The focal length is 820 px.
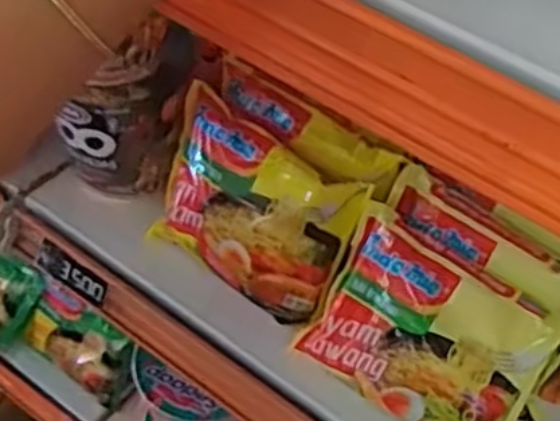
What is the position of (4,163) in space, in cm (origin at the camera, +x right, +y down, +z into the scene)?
(-9.6, -1.6, 29.6)

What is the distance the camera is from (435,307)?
1.521 feet

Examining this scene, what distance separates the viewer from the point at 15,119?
0.285 meters

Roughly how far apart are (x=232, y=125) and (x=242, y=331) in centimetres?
13.7

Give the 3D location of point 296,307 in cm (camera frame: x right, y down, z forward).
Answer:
(1.1, 6.2, 52.8)

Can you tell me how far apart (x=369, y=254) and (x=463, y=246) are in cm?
5.6

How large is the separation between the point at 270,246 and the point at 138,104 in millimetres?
122

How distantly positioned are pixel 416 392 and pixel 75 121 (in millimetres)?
278

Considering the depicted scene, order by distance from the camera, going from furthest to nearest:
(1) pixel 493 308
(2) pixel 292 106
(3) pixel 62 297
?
(3) pixel 62 297
(2) pixel 292 106
(1) pixel 493 308

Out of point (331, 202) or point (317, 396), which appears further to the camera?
point (317, 396)

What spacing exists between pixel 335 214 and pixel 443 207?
0.066 meters

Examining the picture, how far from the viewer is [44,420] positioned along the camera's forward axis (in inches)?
37.29

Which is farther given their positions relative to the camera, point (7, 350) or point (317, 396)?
point (7, 350)

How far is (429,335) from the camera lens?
463mm

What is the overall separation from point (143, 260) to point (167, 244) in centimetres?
2.1

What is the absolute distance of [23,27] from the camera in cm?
26.6

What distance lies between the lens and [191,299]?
0.559 metres

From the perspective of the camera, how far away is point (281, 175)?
19.48 inches

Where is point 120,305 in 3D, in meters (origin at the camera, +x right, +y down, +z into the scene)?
(-0.109, 0.066, 0.572)

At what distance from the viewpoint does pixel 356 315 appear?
1.597ft

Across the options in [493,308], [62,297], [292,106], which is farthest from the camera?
[62,297]

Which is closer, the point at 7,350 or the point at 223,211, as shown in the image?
the point at 223,211

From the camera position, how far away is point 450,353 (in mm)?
457
